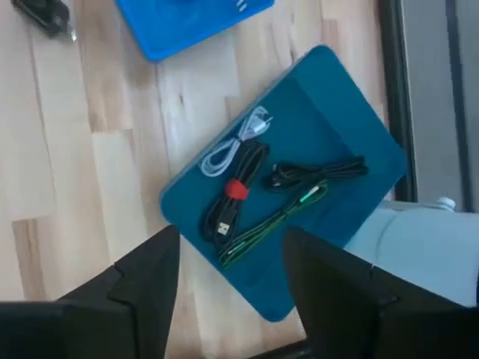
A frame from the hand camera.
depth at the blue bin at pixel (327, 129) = 43 cm
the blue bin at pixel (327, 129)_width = 26 cm
